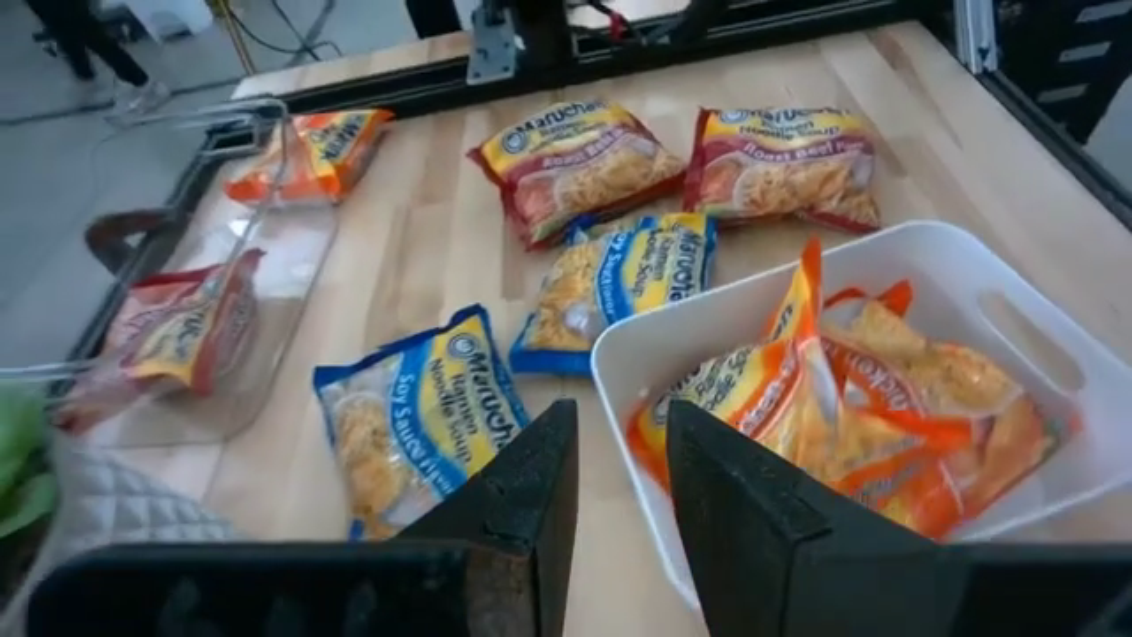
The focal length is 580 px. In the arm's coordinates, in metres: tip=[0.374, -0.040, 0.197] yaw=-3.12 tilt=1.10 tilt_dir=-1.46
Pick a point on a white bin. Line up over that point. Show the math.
White bin: at (991, 301)
Going straight down, the gripper lands: below the picture
Gap right in the picture ~ 0.168 m
Gap up in the picture ~ 0.127 m
Picture right, in the arm's axes = (cos(yaw), sin(yaw)) = (cos(-3.12), sin(-3.12)) = (-1.000, -0.022)
Picture up, in the arm's axes = (-sin(yaw), cos(yaw)) = (0.022, -1.000)
Move = gap right * picture right + gap up * picture up = 0.168 * (-1.000, -0.022) + 0.127 * (0.022, -1.000) = (-0.165, -0.131) m
Target = tip + move = (0.374, -0.040) + (-0.165, -0.131) = (0.209, -0.171) m
Length of the move = sqrt((-0.165)**2 + (-0.131)**2) = 0.211 m
Lined up already (within 0.02 m)? 0.211 >= 0.02, so no
